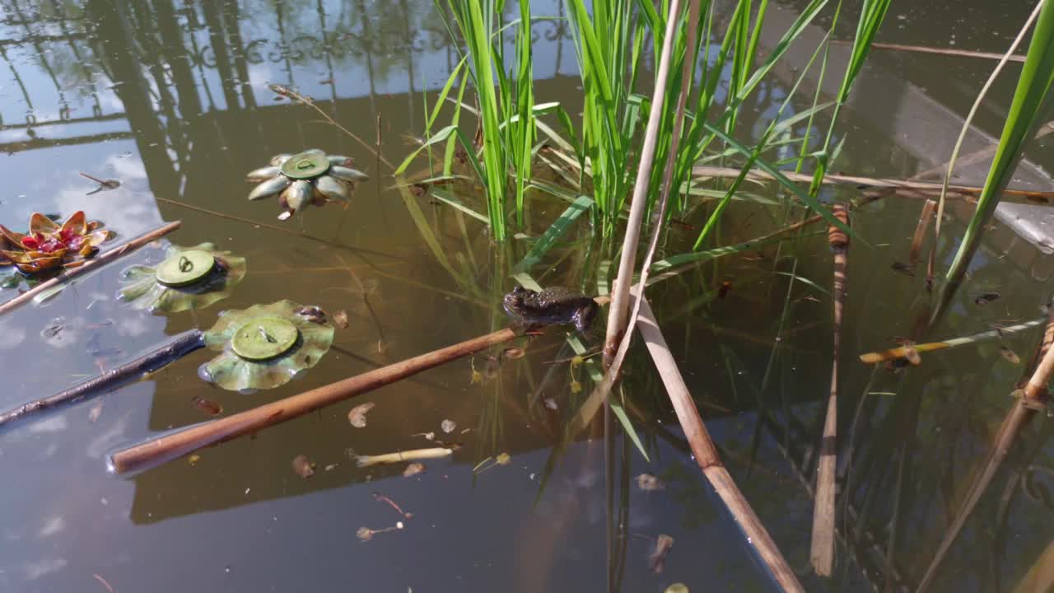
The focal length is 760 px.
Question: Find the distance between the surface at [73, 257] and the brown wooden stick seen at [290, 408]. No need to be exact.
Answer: Just about 296 millimeters.

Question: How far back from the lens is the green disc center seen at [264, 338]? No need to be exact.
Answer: Looks like 582 millimeters.

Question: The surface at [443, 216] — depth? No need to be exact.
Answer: 747 millimeters, roughly.

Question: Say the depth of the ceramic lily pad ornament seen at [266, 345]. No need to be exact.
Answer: I'd say 576 millimeters.

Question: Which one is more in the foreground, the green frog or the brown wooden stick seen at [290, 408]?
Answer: Looks like the brown wooden stick.

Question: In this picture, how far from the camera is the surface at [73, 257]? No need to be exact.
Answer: Estimated at 663 millimeters.

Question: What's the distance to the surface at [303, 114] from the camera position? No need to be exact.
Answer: Somewhere near 868 millimeters.

